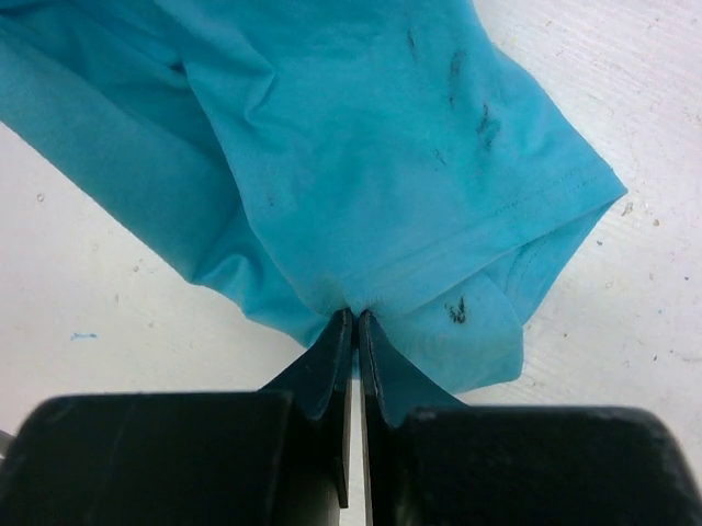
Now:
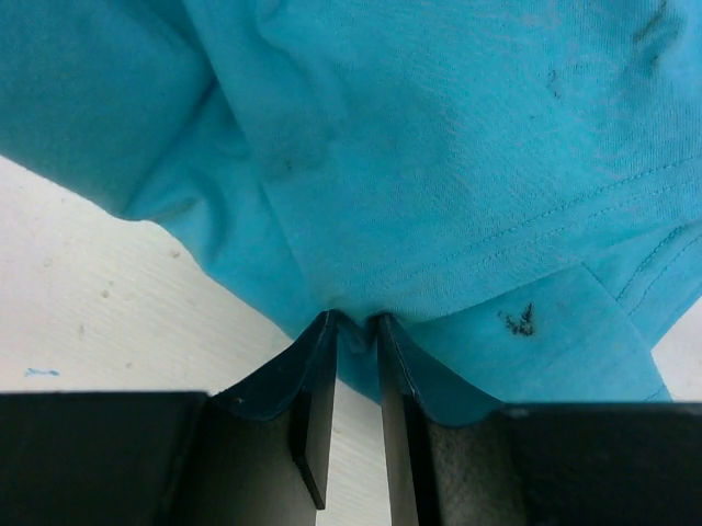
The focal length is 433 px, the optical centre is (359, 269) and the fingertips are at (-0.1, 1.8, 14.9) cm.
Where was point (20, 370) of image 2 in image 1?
[68, 335]
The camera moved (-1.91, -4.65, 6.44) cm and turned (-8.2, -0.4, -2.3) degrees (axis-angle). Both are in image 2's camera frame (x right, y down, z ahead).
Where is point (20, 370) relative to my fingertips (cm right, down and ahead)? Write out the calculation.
Same point in image 1: (68, 335)
Lens distortion: small
Corrected for the turn = (68, 335) rotated by (8.2, 0.4, 2.3) degrees = (74, 261)
Shift in y = 261 - 370 = -109 px
Pixels from centre = 261 - 269 = -8 px
Depth = (focal length * move down - pixels from centre * move ahead) / shift = (433 * (-4.65) - (-8) * 6.44) / (-109) = (-2013.45 - (-51.52)) / (-109) = -1961.93 / (-109) = 18.0 cm
Right of the camera ≈ -14.3 cm
Down from the camera ≈ 4.3 cm
From the fingertips = (right, down, depth) - fingertips = (-14.3, 4.3, 18.0) - (-0.1, 1.8, 14.9) = (-14.2, 2.5, 3.1) cm
If I closed now, would that point be between the fingertips? no
